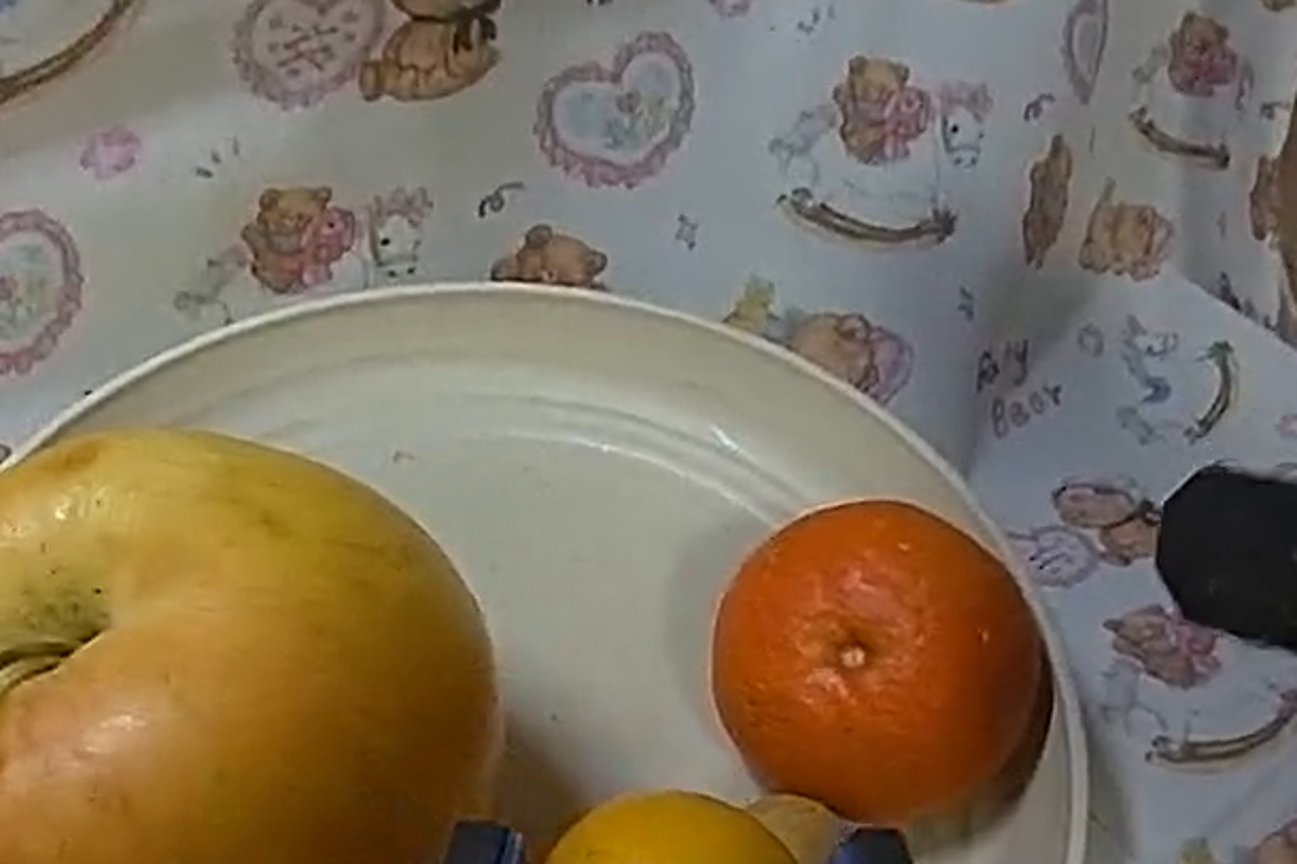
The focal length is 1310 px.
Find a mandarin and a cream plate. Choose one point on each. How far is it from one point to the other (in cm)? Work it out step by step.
Mandarin: pixel (875, 646), depth ~ 18.7 cm
Cream plate: pixel (591, 455), depth ~ 25.4 cm
Offset in the image plane ~ 5.5 cm
Depth offset = 25.4 - 18.7 = 6.7 cm
Distance = sqrt(offset in the image plane**2 + depth offset**2) = sqrt(5.5**2 + 6.7**2) = 8.7 cm
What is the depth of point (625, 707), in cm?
21.9
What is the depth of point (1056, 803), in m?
0.189
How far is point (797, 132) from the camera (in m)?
0.279
